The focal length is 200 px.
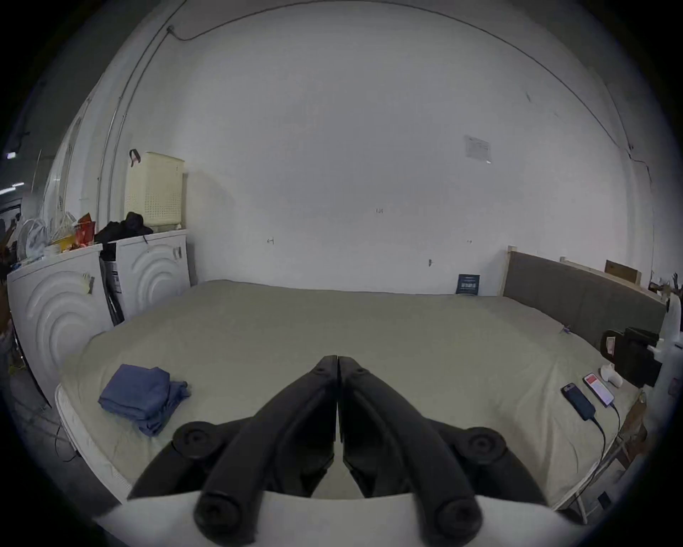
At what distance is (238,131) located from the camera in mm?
1000

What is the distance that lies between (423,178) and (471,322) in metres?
0.840

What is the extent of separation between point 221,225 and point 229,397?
3.758 ft

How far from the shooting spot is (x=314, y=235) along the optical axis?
3.775 ft

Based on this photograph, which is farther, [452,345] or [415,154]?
[415,154]

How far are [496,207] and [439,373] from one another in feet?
3.990

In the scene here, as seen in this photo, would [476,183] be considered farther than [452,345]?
Yes

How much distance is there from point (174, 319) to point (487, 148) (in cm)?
200.0

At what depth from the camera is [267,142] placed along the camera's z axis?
1.022 meters

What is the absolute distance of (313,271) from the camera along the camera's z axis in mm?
1199

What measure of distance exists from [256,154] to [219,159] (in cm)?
29.1

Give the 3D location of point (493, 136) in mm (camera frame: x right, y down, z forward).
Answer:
(1069, -968, 928)

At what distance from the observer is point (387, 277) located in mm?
1190

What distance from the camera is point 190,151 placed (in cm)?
102.7

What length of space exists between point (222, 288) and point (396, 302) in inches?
38.41

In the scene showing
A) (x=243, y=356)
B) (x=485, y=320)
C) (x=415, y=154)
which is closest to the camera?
(x=243, y=356)

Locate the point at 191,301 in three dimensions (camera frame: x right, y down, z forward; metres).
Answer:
(-0.750, 0.135, 0.816)

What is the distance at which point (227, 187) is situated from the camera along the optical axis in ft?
3.594

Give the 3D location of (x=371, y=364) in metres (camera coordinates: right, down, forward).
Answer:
(0.081, 0.244, 0.507)

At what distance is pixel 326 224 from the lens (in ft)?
3.722

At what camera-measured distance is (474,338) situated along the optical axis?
0.615 metres

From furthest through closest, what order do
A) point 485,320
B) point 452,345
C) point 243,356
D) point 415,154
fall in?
point 415,154 > point 485,320 > point 452,345 > point 243,356
